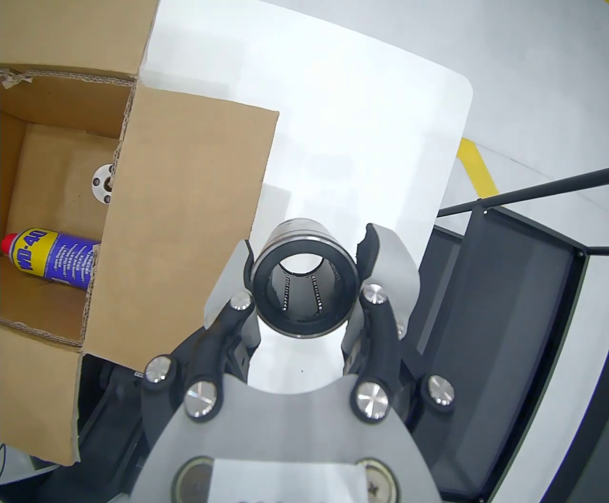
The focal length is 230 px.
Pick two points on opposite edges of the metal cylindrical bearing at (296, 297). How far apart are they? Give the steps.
Physical span ≈ 5.1 cm
Edges: (279, 333), (329, 233)
Span in the image = √((329 - 279)² + (333 - 233)²) = 112 px
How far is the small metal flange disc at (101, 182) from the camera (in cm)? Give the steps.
Physical span ≈ 5.1 cm
Edges: (100, 202), (103, 165)
Span in the image = √((103 - 100)² + (202 - 165)²) = 37 px
Depth = focal length · physical span / span in the image = 230 · 5.1 / 37 = 31.7 cm
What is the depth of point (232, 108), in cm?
17.4
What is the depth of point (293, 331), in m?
0.10
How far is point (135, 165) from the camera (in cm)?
18.2
